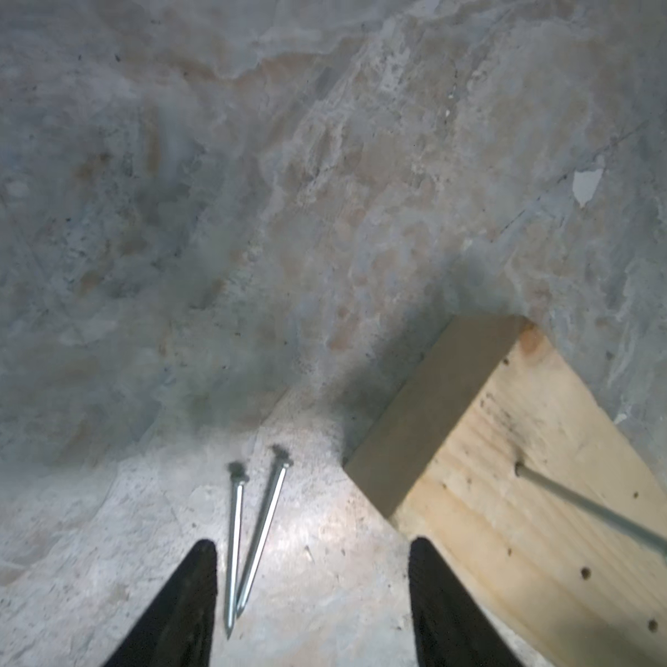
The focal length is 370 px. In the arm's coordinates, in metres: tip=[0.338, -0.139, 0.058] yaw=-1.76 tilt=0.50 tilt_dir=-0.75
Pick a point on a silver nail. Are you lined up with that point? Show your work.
Silver nail: at (283, 462)
Where the gripper would land: (277, 477)
Gap right in the image ≈ 0.002 m
Gap up in the image ≈ 0.005 m
Image right, in the arm's axes = (cos(yaw), sin(yaw)) = (cos(-1.76), sin(-1.76)) = (-0.188, -0.982)
Image up, in the arm's axes = (-sin(yaw), cos(yaw)) = (0.982, -0.188)
Move = gap right · image right + gap up · image up = 0.002 · (-0.188, -0.982) + 0.005 · (0.982, -0.188) = (0.005, -0.003) m
Target = tip + move = (0.338, -0.139) + (0.005, -0.003) = (0.343, -0.142) m
Distance to move = √(0.005² + (-0.003)²) = 0.006 m
Lined up (within 0.02 m)? 0.006 < 0.02, so yes
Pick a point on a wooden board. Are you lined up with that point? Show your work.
Wooden board: at (494, 404)
Where the gripper would land: (277, 477)
Gap right in the image ≈ 0.066 m
Gap up in the image ≈ 0.029 m
Image right, in the arm's axes = (cos(yaw), sin(yaw)) = (cos(-1.76), sin(-1.76)) = (-0.188, -0.982)
Image up, in the arm's axes = (-sin(yaw), cos(yaw)) = (0.982, -0.188)
Move = gap right · image right + gap up · image up = 0.066 · (-0.188, -0.982) + 0.029 · (0.982, -0.188) = (0.016, -0.070) m
Target = tip + move = (0.338, -0.139) + (0.016, -0.070) = (0.354, -0.209) m
Distance to move = √(0.016² + (-0.070)²) = 0.072 m
Lined up (within 0.02 m)? 0.072 ≥ 0.02, so no
